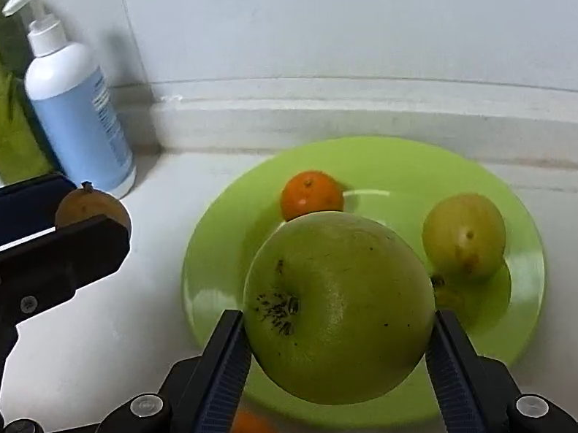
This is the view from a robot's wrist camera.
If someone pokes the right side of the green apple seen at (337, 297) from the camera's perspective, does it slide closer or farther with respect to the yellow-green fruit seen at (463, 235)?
Farther

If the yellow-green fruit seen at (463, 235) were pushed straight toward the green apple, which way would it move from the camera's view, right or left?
Left

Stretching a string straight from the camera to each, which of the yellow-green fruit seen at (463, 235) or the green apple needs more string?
The yellow-green fruit

